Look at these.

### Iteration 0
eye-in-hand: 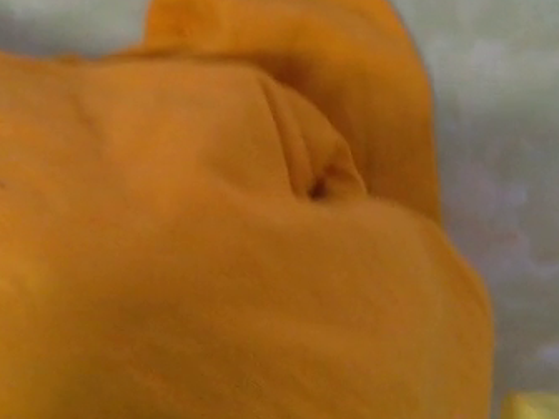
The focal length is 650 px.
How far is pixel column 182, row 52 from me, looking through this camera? around 0.222 m
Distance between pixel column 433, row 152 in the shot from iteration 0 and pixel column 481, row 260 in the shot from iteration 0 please around 0.036 m

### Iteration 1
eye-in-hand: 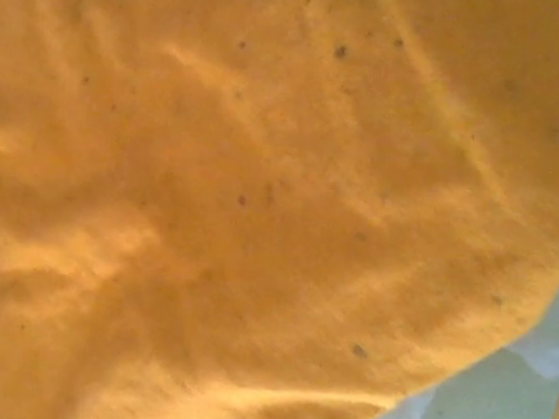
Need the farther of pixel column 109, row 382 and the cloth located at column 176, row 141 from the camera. pixel column 109, row 382
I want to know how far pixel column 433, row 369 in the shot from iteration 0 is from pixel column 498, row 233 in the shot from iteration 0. around 0.071 m

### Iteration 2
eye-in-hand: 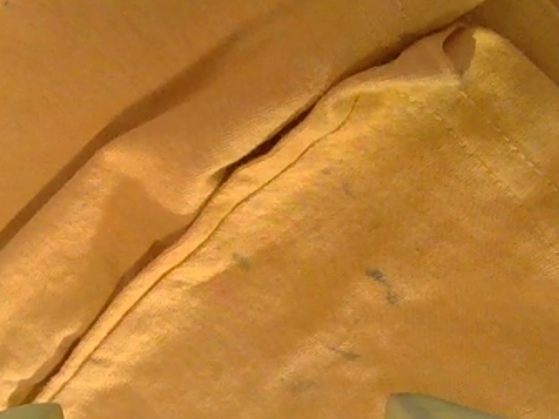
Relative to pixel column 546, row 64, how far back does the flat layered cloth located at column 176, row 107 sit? around 0.023 m

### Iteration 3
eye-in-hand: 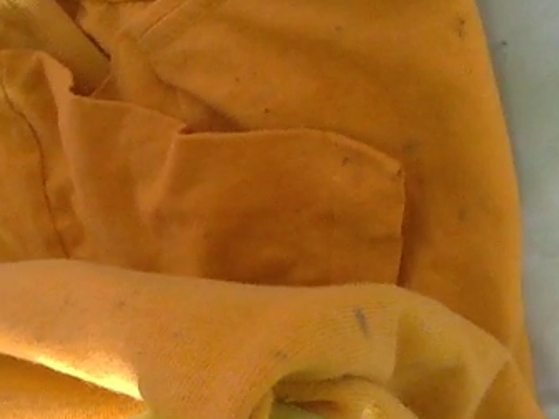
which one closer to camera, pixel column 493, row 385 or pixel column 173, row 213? pixel column 493, row 385
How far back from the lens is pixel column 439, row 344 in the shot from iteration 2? around 0.152 m
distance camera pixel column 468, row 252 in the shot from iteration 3 around 0.181 m
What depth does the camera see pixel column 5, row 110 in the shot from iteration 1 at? around 0.240 m
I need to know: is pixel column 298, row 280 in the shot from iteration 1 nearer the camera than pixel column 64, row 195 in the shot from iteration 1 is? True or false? true
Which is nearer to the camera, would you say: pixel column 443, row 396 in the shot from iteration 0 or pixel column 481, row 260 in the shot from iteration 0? pixel column 443, row 396 in the shot from iteration 0
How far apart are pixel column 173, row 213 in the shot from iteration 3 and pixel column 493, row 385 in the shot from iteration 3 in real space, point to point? around 0.107 m
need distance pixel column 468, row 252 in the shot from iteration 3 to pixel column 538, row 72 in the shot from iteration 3 around 0.050 m
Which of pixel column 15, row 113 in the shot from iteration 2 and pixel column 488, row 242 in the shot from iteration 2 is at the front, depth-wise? pixel column 488, row 242 in the shot from iteration 2
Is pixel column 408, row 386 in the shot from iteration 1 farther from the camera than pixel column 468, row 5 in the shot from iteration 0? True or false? false
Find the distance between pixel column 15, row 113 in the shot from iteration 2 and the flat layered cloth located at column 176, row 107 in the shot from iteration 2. around 0.054 m
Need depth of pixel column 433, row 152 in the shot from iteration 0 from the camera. around 0.209 m
